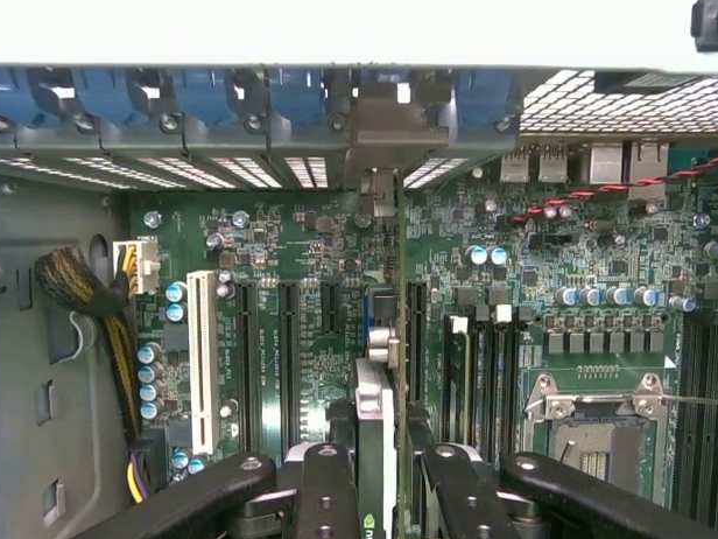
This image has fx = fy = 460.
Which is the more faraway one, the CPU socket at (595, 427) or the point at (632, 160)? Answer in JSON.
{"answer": "CPU socket at (595, 427)"}
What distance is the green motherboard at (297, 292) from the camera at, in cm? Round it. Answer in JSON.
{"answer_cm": 22}
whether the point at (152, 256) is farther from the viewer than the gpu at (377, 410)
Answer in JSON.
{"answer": true}
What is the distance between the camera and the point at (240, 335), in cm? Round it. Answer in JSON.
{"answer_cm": 22}
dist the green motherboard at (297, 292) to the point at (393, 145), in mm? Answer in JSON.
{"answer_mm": 120}
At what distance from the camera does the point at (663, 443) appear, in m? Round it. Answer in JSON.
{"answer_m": 0.24}
